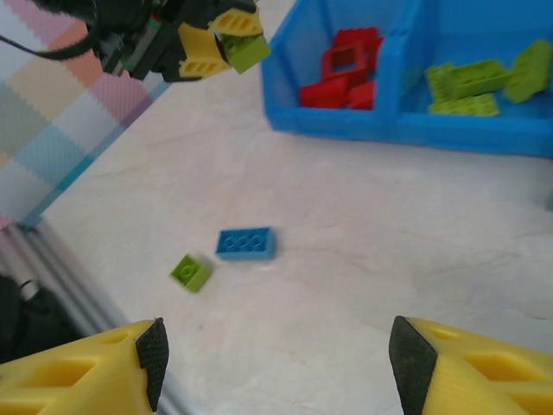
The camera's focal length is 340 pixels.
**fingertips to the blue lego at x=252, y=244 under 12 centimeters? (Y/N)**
N

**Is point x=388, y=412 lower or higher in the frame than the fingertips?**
lower

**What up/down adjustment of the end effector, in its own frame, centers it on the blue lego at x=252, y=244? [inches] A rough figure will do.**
down 5 inches

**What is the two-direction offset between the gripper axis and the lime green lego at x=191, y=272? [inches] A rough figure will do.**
left 4 inches and down 6 inches

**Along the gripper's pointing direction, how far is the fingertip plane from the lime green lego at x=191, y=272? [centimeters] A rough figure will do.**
24 centimeters

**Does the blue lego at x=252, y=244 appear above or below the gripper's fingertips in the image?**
above

